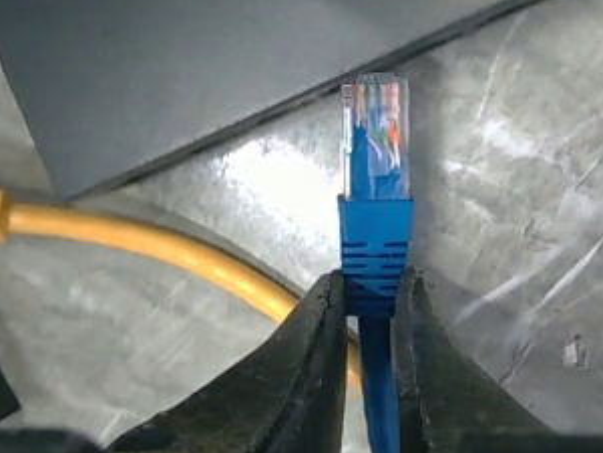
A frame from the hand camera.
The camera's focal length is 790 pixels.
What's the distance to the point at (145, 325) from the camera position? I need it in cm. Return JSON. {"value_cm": 17.7}
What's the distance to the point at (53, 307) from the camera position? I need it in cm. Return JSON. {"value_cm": 18.4}
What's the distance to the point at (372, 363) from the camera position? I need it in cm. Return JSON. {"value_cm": 9.9}
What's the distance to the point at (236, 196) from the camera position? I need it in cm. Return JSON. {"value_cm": 16.3}
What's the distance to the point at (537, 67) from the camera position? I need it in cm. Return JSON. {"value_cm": 13.9}
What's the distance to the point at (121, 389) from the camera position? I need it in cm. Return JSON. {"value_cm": 18.2}
